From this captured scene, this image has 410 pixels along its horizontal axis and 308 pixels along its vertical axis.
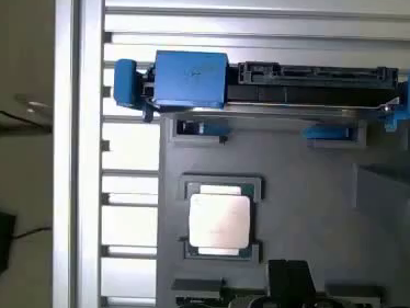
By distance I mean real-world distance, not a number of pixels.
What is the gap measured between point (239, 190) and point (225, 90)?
0.152 m

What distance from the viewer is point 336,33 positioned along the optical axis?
0.308 m

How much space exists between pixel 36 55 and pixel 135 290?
3.586 feet

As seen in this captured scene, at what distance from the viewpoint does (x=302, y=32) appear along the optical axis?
31.1cm

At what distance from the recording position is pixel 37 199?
127.9cm

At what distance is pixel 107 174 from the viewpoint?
338mm

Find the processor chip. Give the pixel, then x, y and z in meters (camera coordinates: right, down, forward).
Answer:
(218, 217), at (0.010, 0.044, 0.304)

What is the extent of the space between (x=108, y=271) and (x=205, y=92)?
0.226m

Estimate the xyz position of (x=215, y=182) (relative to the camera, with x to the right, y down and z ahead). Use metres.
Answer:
(0.008, 0.020, 0.306)

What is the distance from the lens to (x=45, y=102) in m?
1.275

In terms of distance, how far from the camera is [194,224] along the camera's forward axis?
1.005 ft

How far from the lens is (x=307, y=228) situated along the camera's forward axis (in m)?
0.308

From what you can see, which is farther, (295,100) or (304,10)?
(304,10)

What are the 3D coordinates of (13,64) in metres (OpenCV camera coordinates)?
(-0.540, -0.256, 1.285)

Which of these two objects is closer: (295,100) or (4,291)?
(295,100)

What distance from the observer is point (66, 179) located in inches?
13.45

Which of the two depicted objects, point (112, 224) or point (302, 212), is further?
point (112, 224)

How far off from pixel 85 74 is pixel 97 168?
0.233 feet
